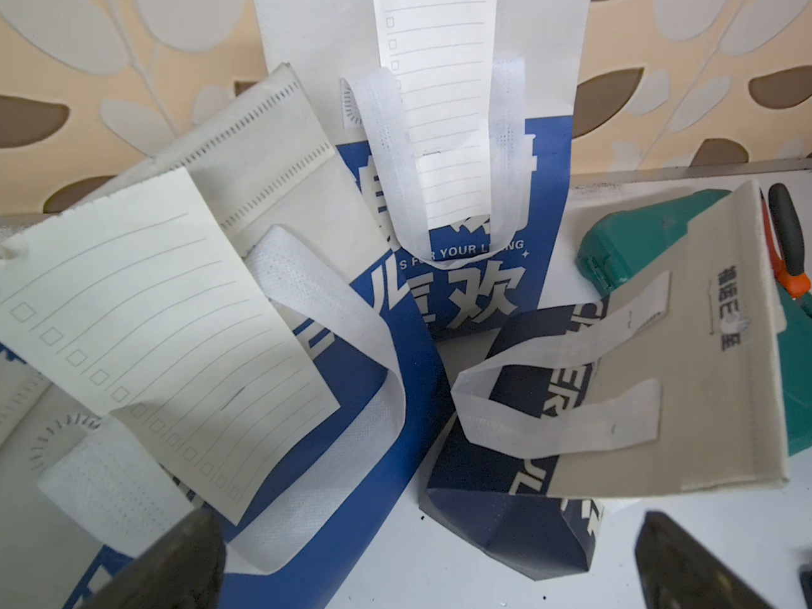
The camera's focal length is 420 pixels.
Q1. What is the distance that the fingertips are from the big blue bag at 319,21? Tell me briefly.
A1. 22.4 centimetres, roughly.

Q2. Please estimate the fingertips' distance from the lined receipt at 126,301. Tell me briefly.
A2. Something like 11.2 centimetres.

